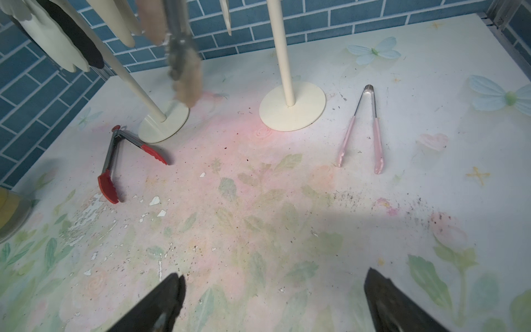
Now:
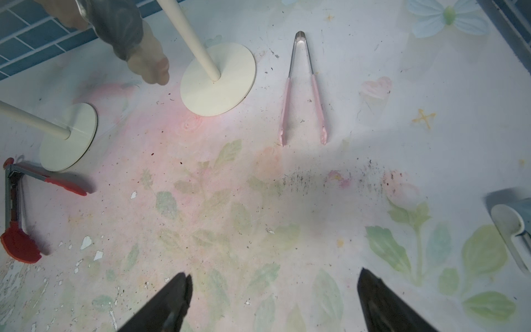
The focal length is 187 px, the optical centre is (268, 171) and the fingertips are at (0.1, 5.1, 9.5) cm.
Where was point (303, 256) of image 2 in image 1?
[343, 264]
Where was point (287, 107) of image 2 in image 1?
[348, 138]
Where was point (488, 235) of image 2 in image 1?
out of view
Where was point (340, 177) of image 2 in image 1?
[388, 205]
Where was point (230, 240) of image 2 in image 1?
[276, 232]
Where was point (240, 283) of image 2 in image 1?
[278, 270]
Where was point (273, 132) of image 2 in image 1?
[332, 155]
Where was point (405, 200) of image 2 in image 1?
[452, 241]
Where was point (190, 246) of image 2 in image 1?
[240, 227]
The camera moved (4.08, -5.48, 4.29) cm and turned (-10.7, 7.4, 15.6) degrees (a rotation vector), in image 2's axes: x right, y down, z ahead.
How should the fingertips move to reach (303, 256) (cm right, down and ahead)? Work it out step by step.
Same point in image 1: (343, 264)
Lens distortion: small
Without the rotation = (343, 264) rotated by (10.7, -7.4, -15.6) degrees = (328, 203)
Disparity in y = 203 - 256 = -53 px
Pixels from centre = 203 - 171 = 32 px
Depth = (focal length · move down - pixels from centre · move ahead) / disparity = (187 · (-5.48) - 32 · 4.29) / (-53) = (-1024.76 - 137.28) / (-53) = -1162.04 / (-53) = 21.9 cm
Right of the camera ≈ 4.2 cm
Down from the camera ≈ 9.2 cm
Offset = (right, down, depth) - fingertips = (4.2, 9.2, 21.9) - (0.1, 5.1, 9.5) = (4.1, 4.1, 12.4) cm
Between the fingers? no
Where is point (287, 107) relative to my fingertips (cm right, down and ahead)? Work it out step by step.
Same point in image 1: (348, 138)
Lens distortion: small, but non-square pixels can throw off triangulation
Depth by eye ≈ 27.2 cm
Right of the camera ≈ 2.8 cm
Down from the camera ≈ -8.7 cm
Offset = (right, down, depth) - fingertips = (2.8, -8.7, 27.2) - (0.1, 5.1, 9.5) = (2.7, -13.8, 17.7) cm
Between the fingers? no
